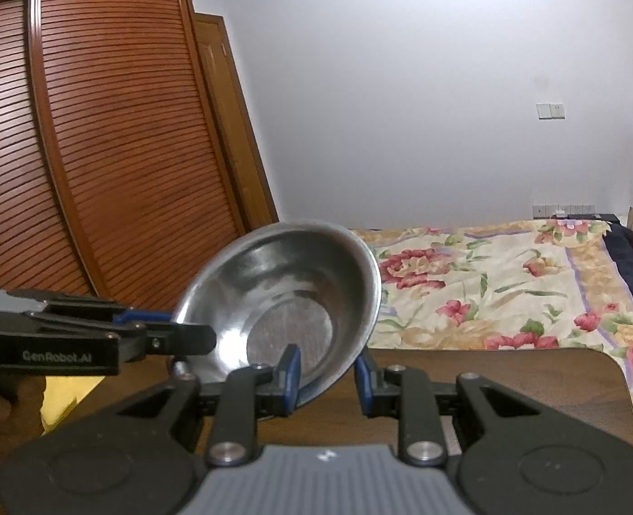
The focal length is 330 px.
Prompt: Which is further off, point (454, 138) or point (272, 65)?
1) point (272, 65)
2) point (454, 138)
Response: 1

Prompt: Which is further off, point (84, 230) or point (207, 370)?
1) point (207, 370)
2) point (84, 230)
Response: 2

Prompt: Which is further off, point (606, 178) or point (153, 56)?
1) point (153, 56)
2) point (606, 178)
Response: 2

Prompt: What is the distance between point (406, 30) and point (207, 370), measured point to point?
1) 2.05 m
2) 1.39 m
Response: 1

